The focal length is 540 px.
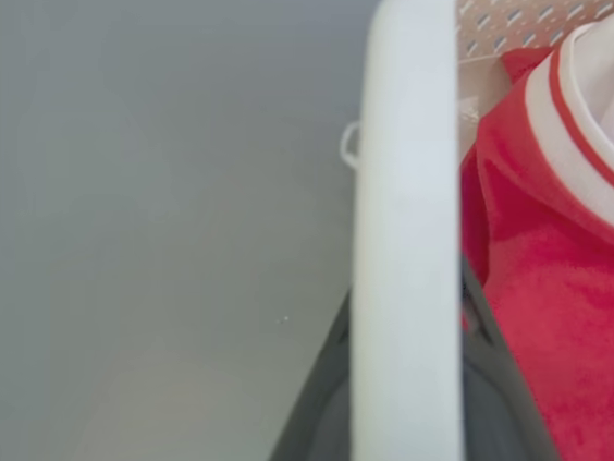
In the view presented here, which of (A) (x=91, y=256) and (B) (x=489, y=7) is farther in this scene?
(A) (x=91, y=256)

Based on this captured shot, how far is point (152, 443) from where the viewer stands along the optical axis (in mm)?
214

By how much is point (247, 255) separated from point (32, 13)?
0.119 m

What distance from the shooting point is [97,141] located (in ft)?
0.701

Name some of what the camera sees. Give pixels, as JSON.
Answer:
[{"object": "white side handle", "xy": [408, 189]}]

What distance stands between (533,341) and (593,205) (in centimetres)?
3.5

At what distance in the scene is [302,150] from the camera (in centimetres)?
21.8

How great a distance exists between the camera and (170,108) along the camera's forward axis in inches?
8.50

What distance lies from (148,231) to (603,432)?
0.556 feet

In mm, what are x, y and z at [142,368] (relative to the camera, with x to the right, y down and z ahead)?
(-62, 53, 214)

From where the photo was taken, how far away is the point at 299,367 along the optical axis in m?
0.217

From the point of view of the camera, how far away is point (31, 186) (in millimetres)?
211

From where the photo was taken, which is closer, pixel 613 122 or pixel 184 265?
pixel 613 122

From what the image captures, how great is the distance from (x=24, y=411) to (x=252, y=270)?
0.096m

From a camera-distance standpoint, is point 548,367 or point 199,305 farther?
point 199,305

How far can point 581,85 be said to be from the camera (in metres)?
0.120

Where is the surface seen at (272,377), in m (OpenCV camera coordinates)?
(-0.013, 0.058, 0.216)

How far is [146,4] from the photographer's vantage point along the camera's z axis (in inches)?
8.50
